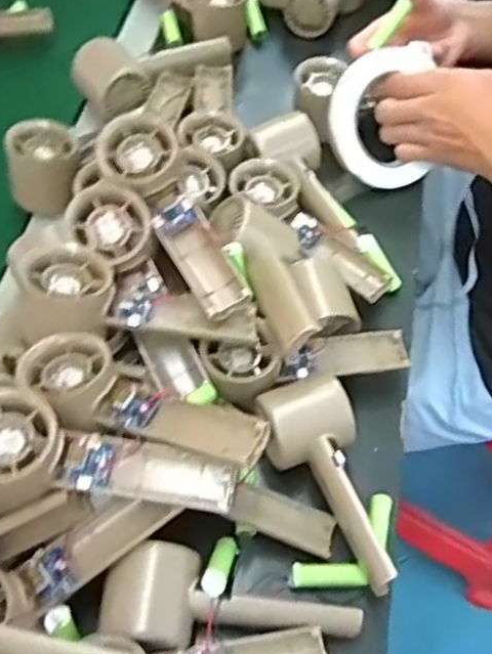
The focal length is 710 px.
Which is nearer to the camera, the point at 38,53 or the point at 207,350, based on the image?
the point at 207,350

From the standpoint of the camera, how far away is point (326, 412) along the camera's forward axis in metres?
0.484

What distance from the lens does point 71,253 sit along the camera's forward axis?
0.480 m

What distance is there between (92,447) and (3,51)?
1.969 feet

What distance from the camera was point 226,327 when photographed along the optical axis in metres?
0.512

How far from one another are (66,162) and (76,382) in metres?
0.257

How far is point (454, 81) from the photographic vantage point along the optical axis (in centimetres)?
63.0

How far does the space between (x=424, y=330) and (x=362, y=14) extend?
1.207ft

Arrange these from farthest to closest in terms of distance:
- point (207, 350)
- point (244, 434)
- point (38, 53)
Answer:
point (38, 53) → point (207, 350) → point (244, 434)

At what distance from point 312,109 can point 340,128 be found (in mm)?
46

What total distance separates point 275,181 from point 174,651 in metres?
0.388

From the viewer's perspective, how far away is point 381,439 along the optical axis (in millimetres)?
526

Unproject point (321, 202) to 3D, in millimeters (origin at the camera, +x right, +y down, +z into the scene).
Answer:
(66, -105, 626)

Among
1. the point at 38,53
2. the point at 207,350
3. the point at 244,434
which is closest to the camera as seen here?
the point at 244,434

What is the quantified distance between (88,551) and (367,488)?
20.0cm

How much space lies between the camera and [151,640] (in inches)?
15.24

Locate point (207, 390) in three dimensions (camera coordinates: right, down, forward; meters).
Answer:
(-0.026, 0.046, 0.493)

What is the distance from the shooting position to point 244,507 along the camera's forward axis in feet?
1.555

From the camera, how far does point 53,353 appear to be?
457mm

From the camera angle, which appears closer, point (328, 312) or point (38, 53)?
point (328, 312)

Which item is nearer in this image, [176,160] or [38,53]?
[176,160]

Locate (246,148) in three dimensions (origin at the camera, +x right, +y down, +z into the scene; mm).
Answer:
(2, -155, 651)

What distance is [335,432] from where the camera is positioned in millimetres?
483
